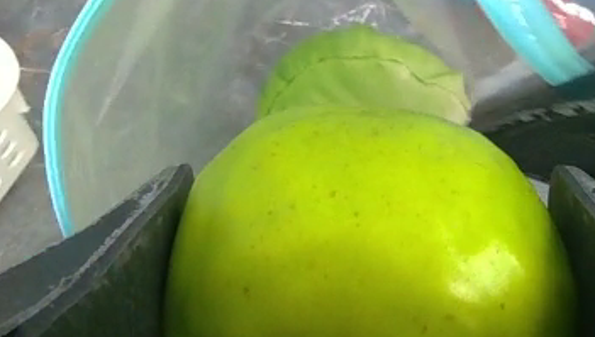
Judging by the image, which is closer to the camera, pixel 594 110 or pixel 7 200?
pixel 594 110

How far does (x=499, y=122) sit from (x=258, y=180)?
0.318ft

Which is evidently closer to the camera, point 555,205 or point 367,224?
point 367,224

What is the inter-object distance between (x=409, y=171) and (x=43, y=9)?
326mm

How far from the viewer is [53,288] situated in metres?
0.093

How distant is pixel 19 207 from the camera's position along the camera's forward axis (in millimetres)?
361

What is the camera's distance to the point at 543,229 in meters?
0.115

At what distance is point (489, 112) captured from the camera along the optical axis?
0.196 metres

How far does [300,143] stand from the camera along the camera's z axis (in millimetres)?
116

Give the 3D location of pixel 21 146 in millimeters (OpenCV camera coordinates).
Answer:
(-121, -11, 341)

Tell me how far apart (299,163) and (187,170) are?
0.131 ft

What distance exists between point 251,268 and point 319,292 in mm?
11

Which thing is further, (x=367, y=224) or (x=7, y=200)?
(x=7, y=200)

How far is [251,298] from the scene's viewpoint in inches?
4.19

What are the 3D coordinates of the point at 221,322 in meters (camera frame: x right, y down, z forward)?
(-0.010, 0.022, 0.109)

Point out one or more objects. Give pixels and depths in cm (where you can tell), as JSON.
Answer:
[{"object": "green toy cabbage", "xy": [361, 68]}, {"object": "green plastic toy pear", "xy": [370, 315], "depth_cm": 10.1}]

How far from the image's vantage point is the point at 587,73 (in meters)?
0.168

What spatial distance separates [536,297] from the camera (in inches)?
4.18
